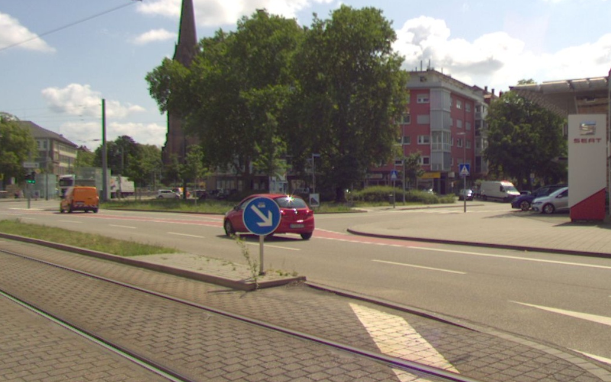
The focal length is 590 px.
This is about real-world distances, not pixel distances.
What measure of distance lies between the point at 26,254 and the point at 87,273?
4.36 meters

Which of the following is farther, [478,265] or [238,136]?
[238,136]

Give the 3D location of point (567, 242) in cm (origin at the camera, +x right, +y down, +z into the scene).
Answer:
(681, 132, 1454)

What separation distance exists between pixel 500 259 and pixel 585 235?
5527 millimetres

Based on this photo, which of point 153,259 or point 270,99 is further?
point 270,99

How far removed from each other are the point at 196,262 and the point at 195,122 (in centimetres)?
5304

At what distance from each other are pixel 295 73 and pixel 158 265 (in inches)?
1768

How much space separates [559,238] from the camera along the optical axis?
51.8 ft

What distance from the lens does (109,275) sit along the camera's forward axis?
10407mm

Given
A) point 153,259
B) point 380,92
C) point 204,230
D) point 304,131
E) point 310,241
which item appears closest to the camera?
point 153,259

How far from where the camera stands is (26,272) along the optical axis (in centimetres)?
1108

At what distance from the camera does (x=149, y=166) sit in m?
55.9

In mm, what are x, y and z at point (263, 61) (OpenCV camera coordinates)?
(-4023, -12681, 60845)

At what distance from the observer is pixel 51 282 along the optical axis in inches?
383

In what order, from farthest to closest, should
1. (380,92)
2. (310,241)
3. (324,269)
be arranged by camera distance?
(380,92) > (310,241) > (324,269)

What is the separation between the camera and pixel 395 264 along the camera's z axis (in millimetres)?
11679

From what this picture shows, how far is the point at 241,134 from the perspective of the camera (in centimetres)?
6258

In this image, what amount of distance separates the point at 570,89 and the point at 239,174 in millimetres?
47111

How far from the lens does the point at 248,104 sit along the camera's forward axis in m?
56.6

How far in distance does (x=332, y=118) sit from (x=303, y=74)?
5085 millimetres

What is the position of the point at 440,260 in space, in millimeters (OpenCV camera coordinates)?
(2821, 1411, 12035)

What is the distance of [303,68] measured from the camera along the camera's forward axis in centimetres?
5589

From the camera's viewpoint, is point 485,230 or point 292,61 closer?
point 485,230
